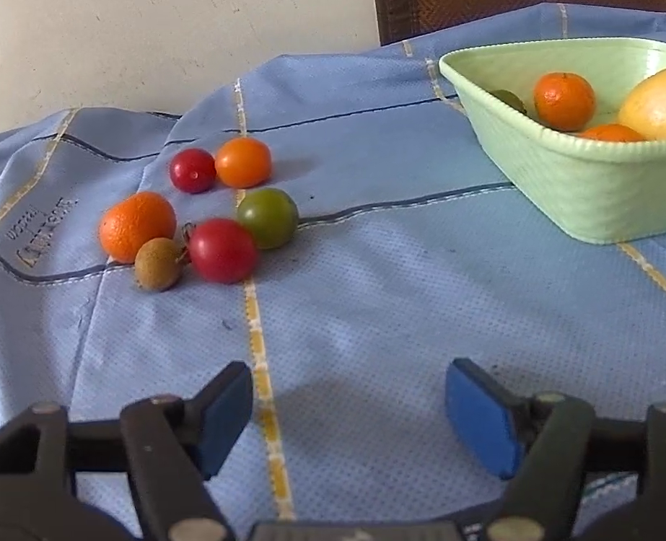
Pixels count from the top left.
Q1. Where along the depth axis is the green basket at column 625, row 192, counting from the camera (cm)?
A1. 17.8 cm

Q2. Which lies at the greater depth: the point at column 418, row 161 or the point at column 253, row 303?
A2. The point at column 418, row 161

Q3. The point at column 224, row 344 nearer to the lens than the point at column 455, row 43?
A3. Yes

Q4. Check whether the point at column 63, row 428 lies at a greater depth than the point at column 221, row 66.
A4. No

